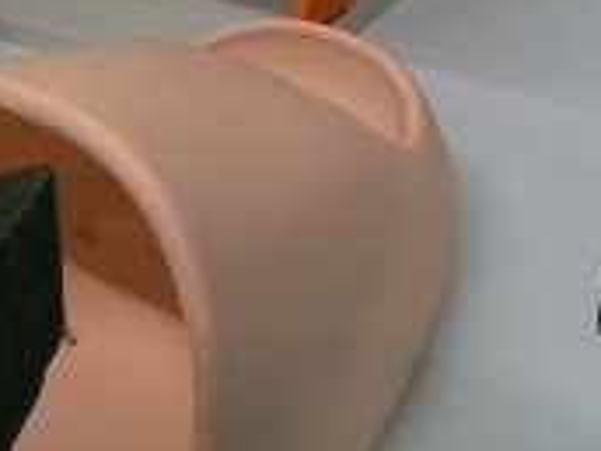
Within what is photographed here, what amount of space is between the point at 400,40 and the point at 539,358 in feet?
0.527

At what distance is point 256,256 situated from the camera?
0.123 metres

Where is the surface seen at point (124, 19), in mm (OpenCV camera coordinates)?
(-75, -88, 312)

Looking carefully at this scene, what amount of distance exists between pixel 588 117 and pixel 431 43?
0.072 metres

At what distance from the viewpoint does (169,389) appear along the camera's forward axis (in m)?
0.174

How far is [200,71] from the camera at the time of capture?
15.0 cm

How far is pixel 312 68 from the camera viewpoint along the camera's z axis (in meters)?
0.220

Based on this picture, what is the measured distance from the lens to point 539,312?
0.626ft

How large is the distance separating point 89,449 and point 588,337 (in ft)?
0.380

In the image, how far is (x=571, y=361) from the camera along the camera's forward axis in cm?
18.0

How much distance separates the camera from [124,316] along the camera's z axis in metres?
0.186

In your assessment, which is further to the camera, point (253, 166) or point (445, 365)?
point (445, 365)

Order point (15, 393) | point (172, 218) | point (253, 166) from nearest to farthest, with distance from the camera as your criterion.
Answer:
point (15, 393) → point (172, 218) → point (253, 166)

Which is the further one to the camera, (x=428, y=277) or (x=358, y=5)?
(x=358, y=5)

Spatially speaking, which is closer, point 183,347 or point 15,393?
point 15,393

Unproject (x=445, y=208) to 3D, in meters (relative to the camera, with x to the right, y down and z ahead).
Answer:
(0.035, -0.005, 0.188)

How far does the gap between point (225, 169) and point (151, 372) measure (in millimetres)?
69

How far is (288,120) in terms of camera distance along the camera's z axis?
0.150 metres

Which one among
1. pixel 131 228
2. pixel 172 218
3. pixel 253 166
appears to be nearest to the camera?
pixel 172 218

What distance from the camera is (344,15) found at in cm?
29.4

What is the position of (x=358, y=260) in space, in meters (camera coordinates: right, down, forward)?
(0.011, 0.006, 0.147)

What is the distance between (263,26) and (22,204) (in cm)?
15.7

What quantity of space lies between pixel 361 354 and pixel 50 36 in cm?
22.3
